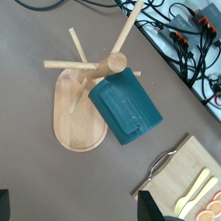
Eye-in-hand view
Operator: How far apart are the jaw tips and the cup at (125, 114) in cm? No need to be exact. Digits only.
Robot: 17
